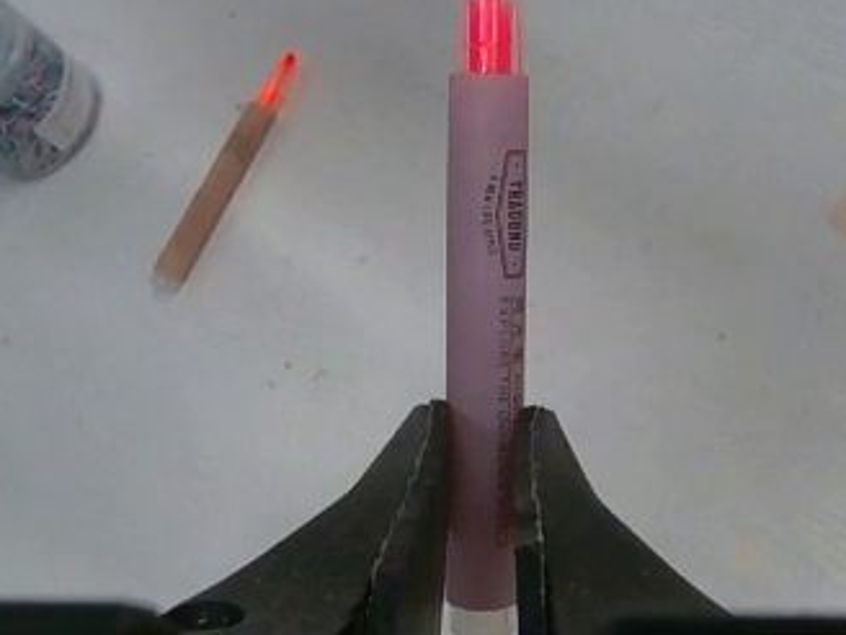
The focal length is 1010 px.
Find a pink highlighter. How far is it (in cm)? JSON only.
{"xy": [486, 86], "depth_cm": 13.3}
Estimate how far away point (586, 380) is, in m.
0.326
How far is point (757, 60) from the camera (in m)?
0.349
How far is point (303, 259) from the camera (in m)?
0.373
